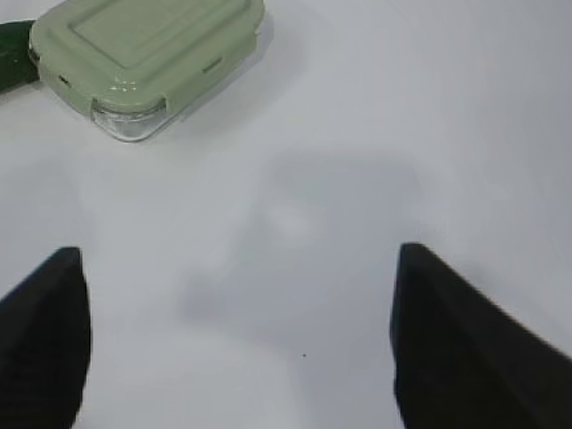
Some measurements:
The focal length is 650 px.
Query: The lunch box @ column 149, row 37 — left of the gripper or not? (Y/N)
Result: Y.
Query: How deep is the lunch box @ column 149, row 37 relative to the fingertips, in the gripper's pointing direction? Roughly is fine.
Result: Approx. 12 inches.
